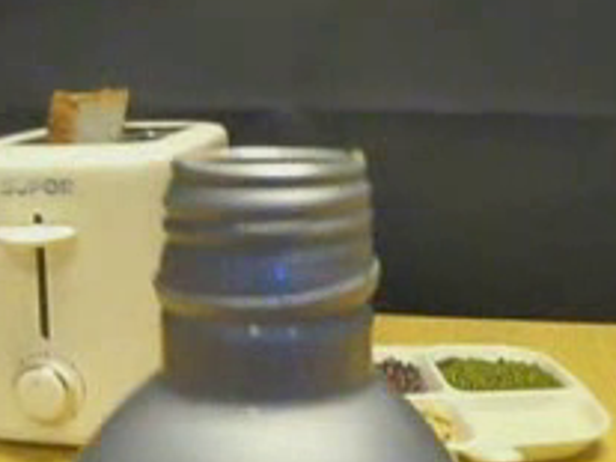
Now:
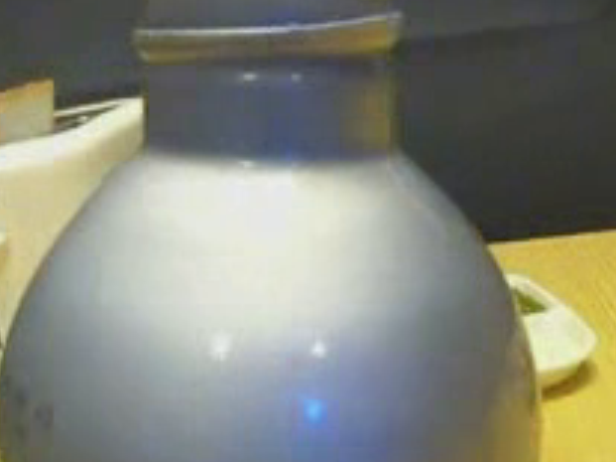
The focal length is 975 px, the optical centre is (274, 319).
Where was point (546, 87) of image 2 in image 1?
[588, 175]
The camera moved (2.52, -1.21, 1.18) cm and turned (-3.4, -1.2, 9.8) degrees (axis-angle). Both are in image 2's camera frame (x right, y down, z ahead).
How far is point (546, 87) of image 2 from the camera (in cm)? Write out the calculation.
Match in image 1: (588, 175)
Lens distortion: too large to triangulate
Depth ≈ 71.1 cm
